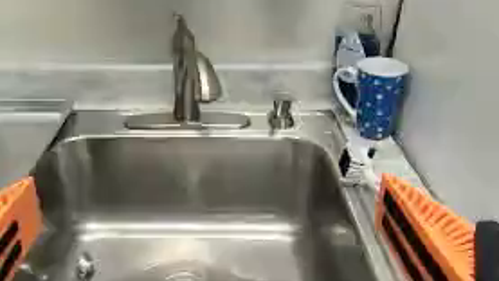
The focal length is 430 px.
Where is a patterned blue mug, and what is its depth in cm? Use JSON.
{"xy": [381, 76], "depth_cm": 76.2}
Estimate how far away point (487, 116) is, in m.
0.56
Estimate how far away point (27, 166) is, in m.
0.78
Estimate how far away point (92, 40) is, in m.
0.94
